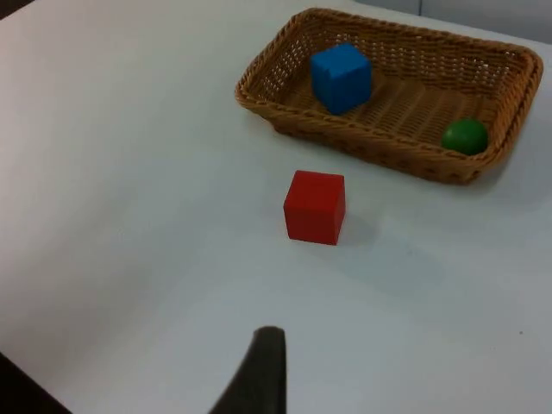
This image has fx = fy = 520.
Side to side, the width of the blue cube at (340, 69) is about 7.3 cm.
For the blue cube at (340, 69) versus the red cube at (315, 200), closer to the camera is the red cube.
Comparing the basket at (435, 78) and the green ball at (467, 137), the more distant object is the basket.
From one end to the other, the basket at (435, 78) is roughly 29.7 cm.
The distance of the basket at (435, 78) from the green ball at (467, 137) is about 14.2 cm.
